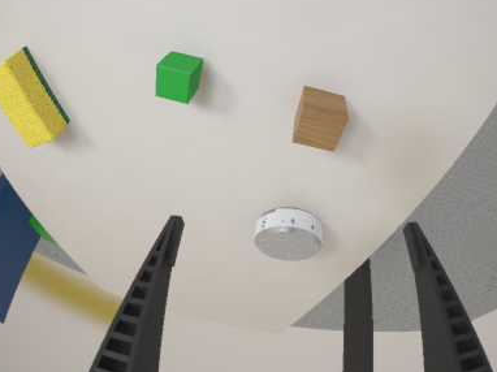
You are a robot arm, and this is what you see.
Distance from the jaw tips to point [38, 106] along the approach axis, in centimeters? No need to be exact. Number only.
12
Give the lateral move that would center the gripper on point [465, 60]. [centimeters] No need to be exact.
14 right
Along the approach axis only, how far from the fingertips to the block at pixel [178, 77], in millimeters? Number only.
106
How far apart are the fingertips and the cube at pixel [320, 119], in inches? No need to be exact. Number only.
4
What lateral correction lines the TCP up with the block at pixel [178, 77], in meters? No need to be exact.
0.08 left
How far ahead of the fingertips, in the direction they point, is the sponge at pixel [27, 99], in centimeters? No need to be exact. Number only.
12
